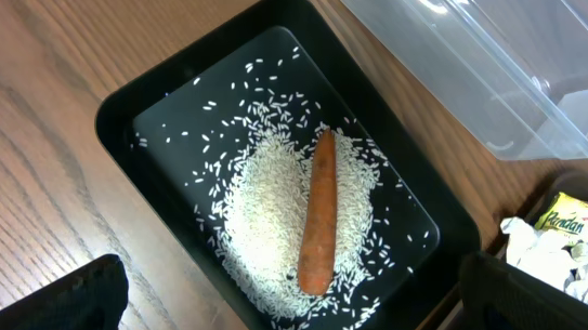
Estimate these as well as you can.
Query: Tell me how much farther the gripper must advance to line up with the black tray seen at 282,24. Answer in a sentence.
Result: Ignoring sideways offset, the black tray seen at 282,24 is ahead of the fingertips along the gripper's pointing direction by 9.8 in.
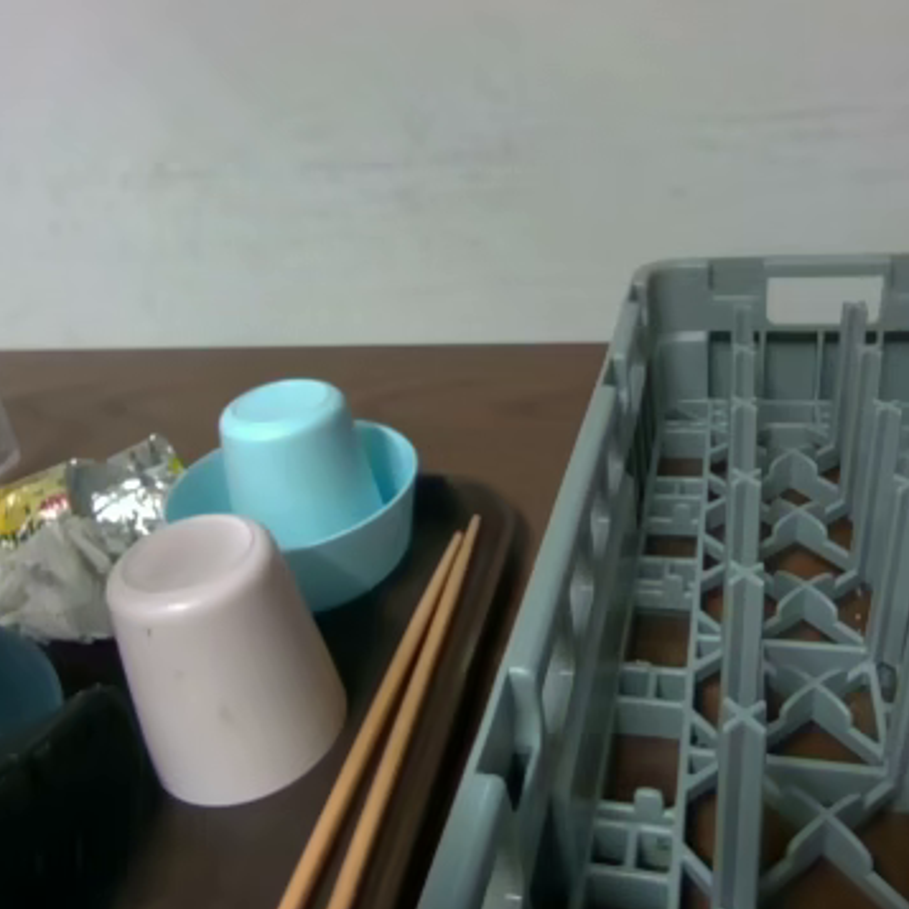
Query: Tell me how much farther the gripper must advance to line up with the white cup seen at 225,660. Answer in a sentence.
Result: Ignoring sideways offset, the white cup seen at 225,660 is ahead of the fingertips along the gripper's pointing direction by 5.5 in.
